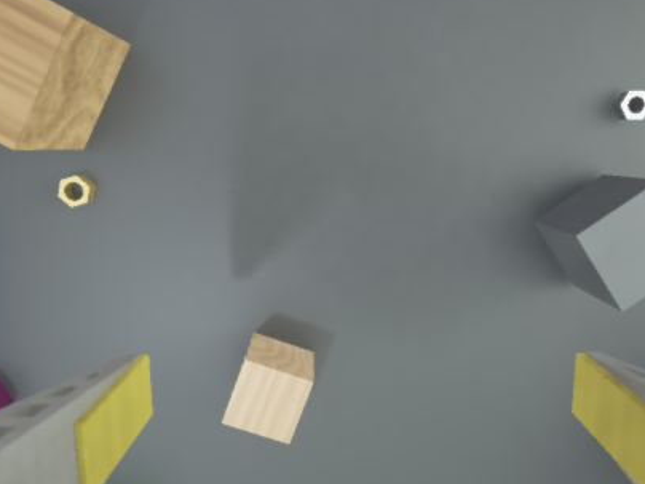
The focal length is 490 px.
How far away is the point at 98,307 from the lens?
0.605ft

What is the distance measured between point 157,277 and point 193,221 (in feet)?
0.083

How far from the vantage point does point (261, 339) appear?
18.3 cm

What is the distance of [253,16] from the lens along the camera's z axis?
0.165 m

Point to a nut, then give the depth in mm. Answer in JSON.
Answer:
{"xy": [71, 197], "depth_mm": 174}

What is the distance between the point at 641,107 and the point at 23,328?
0.238 metres

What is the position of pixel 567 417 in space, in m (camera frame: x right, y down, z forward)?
(0.099, 0.071, 0.196)

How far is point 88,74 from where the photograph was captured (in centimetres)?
15.0

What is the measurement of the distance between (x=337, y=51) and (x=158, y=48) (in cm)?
6.1

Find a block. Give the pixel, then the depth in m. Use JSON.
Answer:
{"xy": [270, 388], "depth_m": 0.166}

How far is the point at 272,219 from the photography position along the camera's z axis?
7.04 inches

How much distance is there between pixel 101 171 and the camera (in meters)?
0.175

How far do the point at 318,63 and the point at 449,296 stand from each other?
0.098 m

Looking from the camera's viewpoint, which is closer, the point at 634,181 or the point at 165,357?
the point at 634,181

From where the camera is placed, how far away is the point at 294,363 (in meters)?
0.174

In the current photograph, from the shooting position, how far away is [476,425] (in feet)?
0.643

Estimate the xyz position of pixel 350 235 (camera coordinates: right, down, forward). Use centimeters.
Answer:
(1.0, -0.2, 18.0)
